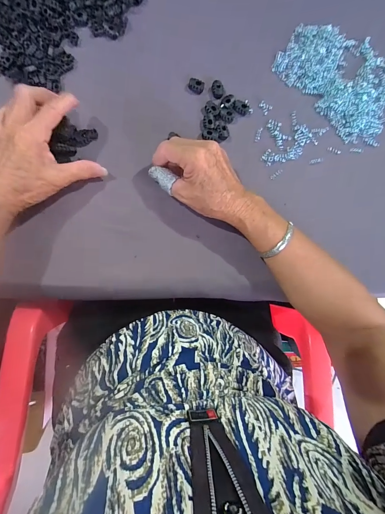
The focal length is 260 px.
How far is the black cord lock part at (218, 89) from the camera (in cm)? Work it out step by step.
Opposite edges: (217, 79), (217, 99)
Real span: about 2.8 cm
Apparent span = 99 - 79 = 20 px
Distance = focal length * real span / apparent span = 260 * 2.8 / 20 = 36.4 cm
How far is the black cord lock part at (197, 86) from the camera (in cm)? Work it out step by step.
Opposite edges: (187, 83), (203, 89)
Real span: about 2.4 cm
Apparent span = sqrt((203 - 187)^2 + (89 - 83)^2) = 17 px
Distance = focal length * real span / apparent span = 260 * 2.4 / 17 = 36.7 cm
